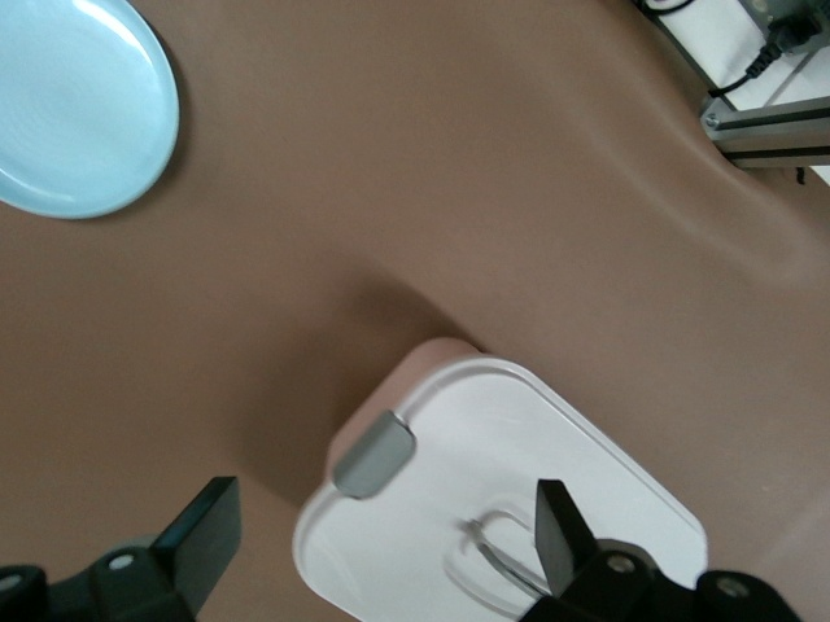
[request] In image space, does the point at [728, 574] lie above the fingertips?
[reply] No.
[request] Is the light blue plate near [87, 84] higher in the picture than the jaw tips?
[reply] Yes.
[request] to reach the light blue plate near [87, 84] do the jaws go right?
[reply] No.
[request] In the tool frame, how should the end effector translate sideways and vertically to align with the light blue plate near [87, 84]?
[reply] Left: 252 mm / up: 224 mm.
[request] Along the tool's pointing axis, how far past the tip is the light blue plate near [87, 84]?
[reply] 249 mm.
